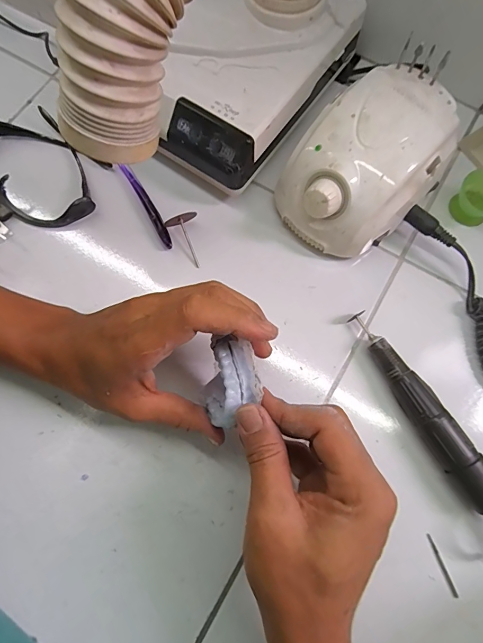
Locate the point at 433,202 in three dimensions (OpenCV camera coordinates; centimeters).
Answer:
(18.3, -11.3, 35.9)

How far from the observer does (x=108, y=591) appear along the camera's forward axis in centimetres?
27.3

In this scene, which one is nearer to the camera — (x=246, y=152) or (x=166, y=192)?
(x=246, y=152)

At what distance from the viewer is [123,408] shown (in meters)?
0.257

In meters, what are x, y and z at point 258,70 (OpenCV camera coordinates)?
(0.014, -0.209, 0.312)

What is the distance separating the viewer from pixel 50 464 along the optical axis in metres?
0.296

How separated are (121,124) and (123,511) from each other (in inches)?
10.66

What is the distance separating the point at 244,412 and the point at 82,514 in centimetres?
16.5

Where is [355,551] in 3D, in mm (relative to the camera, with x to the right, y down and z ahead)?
(57, 115, 188)

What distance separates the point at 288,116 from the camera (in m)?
0.329

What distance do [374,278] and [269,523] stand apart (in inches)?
8.99

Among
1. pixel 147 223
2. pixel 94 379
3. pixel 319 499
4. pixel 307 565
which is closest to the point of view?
pixel 307 565

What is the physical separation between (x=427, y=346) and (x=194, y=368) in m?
0.198

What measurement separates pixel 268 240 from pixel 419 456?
0.221m

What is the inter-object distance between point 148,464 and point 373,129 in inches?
12.22

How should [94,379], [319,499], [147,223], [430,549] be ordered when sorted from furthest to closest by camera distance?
[147,223]
[430,549]
[94,379]
[319,499]

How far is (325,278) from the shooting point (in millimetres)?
338

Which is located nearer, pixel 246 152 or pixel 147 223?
pixel 246 152

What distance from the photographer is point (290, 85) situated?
1.010 ft

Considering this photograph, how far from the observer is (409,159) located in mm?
285

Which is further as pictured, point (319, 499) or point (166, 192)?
point (166, 192)

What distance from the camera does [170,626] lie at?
0.268 meters

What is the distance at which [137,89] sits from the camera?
8.38 inches
